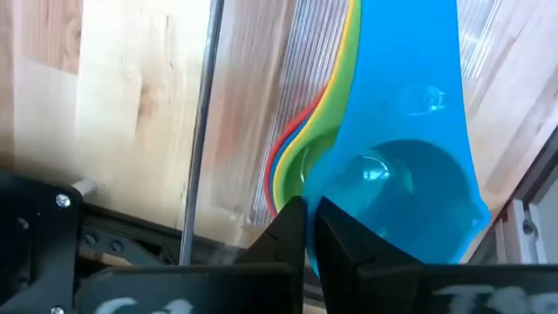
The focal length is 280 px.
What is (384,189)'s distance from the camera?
13.4 centimetres

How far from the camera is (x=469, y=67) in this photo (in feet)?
0.590

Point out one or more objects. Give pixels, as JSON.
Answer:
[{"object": "light blue cup", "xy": [410, 148]}, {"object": "stacked bowls", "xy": [283, 178]}]

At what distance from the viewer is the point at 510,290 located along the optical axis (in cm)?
3.5

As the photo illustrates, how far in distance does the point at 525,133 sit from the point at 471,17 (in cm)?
8.8

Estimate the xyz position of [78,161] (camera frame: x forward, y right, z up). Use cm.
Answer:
(21.5, -15.6, -0.1)

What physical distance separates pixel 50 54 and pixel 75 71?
0.062 feet

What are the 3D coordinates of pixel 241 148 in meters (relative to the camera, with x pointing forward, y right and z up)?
(0.206, -0.029, 0.008)

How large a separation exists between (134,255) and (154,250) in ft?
0.046

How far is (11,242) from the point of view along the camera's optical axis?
0.645 ft

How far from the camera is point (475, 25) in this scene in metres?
0.172

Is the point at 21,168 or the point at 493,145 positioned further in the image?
the point at 21,168

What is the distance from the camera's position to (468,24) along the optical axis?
0.172m

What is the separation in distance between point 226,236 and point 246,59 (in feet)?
0.455

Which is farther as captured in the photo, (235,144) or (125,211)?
(125,211)

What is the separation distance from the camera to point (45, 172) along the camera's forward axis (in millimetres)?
219

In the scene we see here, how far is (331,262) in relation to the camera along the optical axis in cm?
7.7
